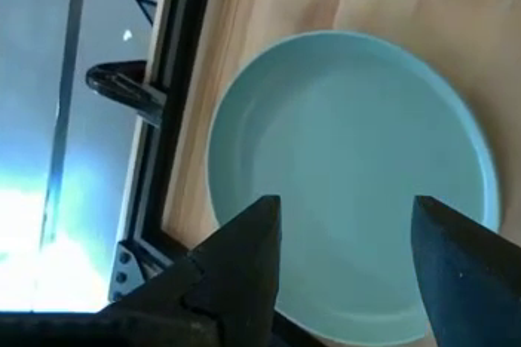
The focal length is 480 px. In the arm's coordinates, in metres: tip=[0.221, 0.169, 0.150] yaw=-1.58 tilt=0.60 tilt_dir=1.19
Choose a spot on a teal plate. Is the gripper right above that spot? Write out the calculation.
Teal plate: at (349, 184)
Going straight down, the gripper lands at: (499, 132)
Offset right in the picture ≈ -0.085 m
Offset up in the picture ≈ -0.037 m
Picture right, in the arm's axes = (cos(yaw), sin(yaw)) = (cos(-1.58), sin(-1.58)) = (-0.009, -1.000)
Picture up, in the arm's axes = (-sin(yaw), cos(yaw)) = (1.000, -0.009)
Move = offset right × picture right + offset up × picture up = -0.085 × (-0.009, -1.000) + (-0.037) × (1.000, -0.009) = (-0.036, 0.085) m
Goal = tip + move = (0.221, 0.169) + (-0.036, 0.085) = (0.185, 0.254) m
Distance to move = √((-0.036)² + 0.085²) = 0.092 m
Lined up (within 0.02 m)? 0.092 ≥ 0.02, so no
